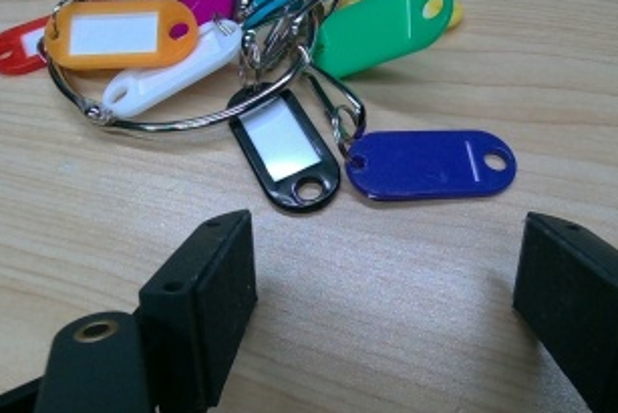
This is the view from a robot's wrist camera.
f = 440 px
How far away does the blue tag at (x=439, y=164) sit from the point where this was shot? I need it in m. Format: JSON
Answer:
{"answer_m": 0.123}
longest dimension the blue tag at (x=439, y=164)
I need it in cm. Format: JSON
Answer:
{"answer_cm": 4.8}
